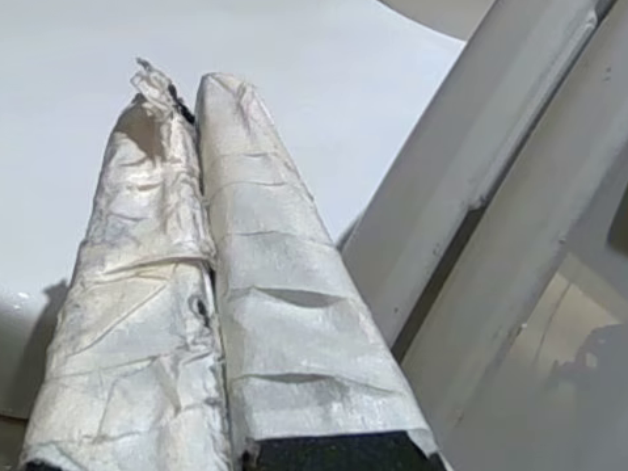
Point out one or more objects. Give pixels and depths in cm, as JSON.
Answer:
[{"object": "tank", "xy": [4, 41], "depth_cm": 18.6}]

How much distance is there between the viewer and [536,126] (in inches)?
5.45

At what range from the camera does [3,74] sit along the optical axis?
17.4cm

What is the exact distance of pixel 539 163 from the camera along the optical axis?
0.138 m

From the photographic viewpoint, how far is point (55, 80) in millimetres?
179

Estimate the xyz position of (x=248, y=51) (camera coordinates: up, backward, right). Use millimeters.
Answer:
(47, -218, -17)

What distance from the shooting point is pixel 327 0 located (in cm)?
26.9

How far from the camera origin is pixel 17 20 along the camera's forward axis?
0.196m

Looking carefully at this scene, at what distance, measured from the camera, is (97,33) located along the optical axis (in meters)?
0.202

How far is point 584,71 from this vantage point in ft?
0.444
